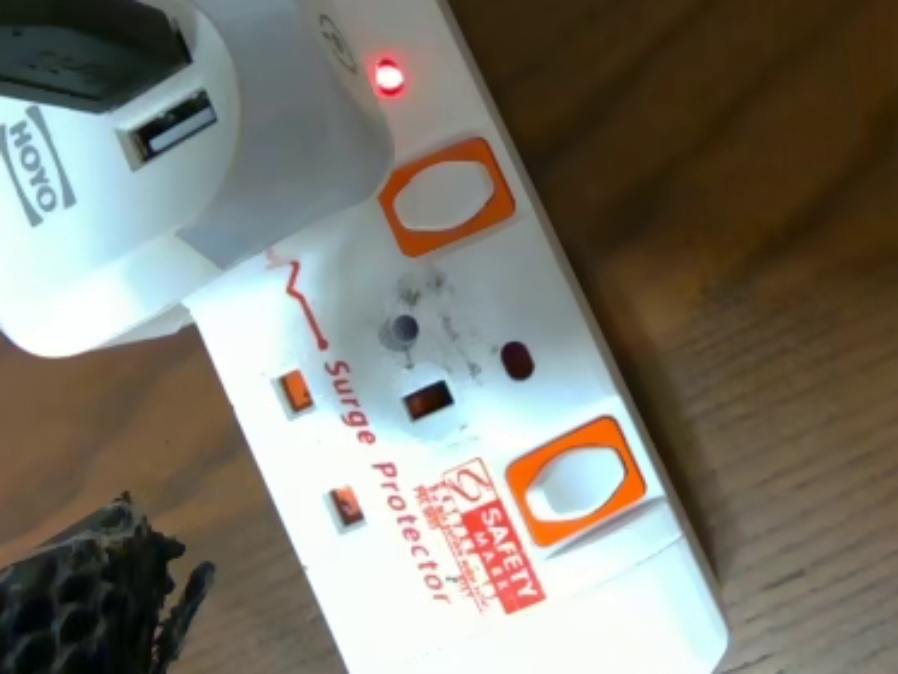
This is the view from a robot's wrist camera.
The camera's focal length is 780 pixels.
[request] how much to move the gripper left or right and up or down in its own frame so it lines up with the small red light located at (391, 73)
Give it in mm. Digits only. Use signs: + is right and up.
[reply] (-24, 44)
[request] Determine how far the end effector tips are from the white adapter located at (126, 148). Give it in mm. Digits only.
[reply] 74
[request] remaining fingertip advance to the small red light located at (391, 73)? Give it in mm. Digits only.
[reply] 67
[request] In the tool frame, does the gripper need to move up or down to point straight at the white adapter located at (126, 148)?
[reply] up
